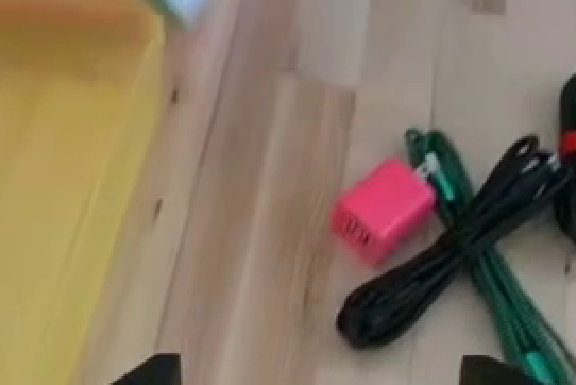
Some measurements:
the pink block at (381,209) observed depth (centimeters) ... 33.1
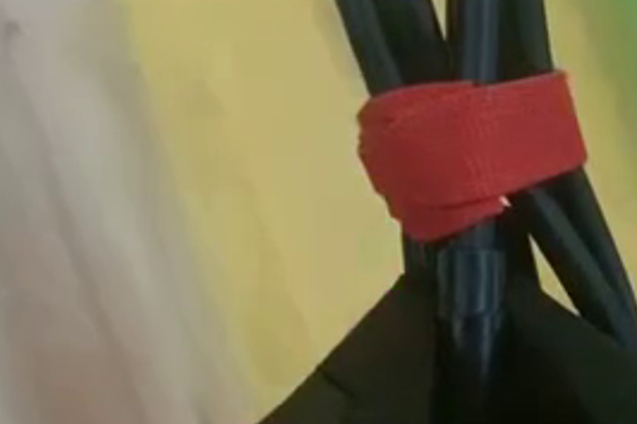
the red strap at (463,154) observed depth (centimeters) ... 8.3
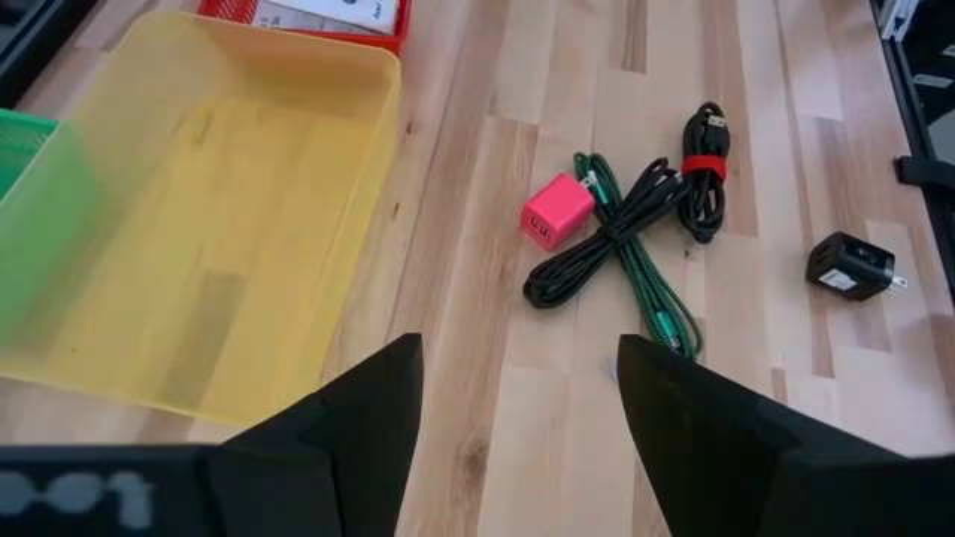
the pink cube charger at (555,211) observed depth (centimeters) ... 32.6
